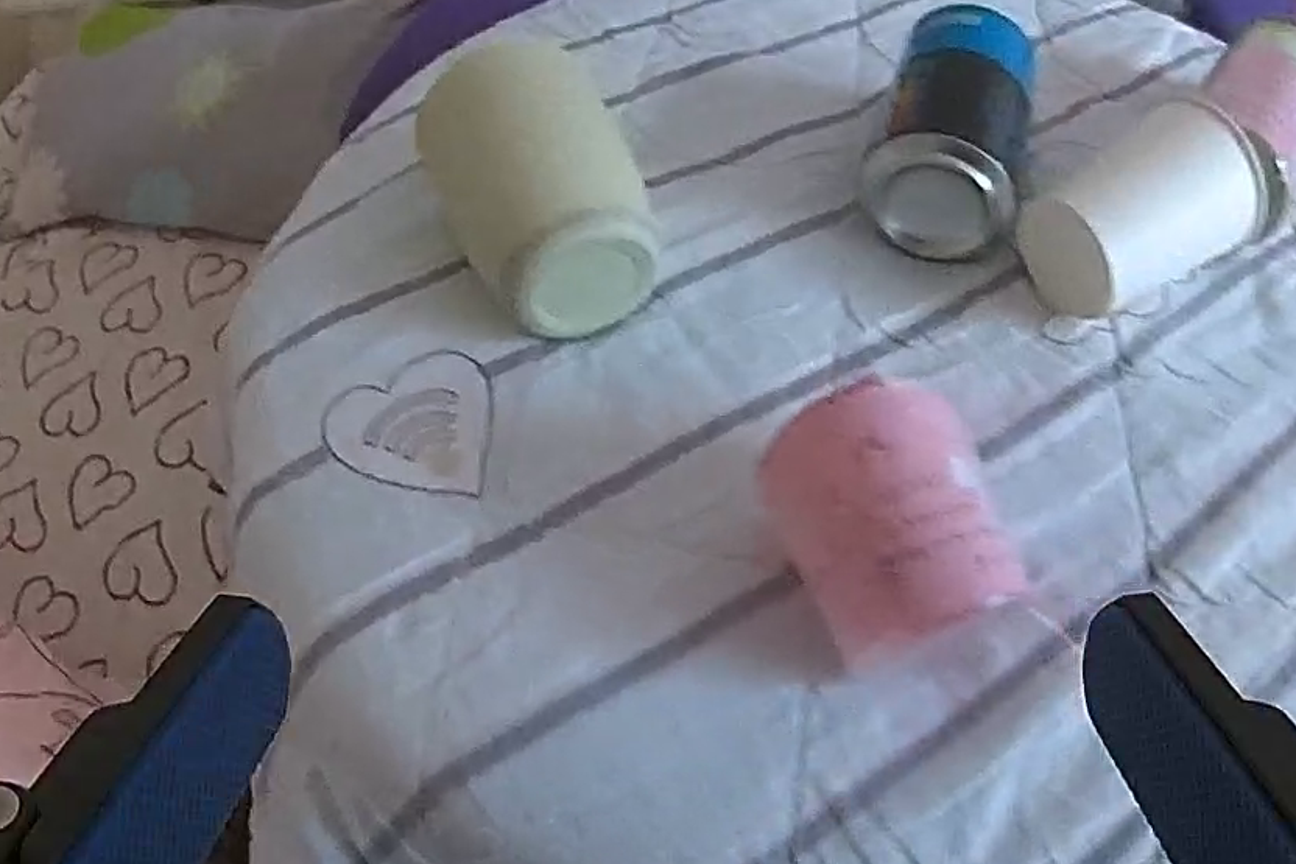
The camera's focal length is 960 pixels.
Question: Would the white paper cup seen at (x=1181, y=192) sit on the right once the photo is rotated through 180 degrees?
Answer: no

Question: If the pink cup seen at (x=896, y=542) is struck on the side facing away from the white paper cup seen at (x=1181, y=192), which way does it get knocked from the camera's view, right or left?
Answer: right

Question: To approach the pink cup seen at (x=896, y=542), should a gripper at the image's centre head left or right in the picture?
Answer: right

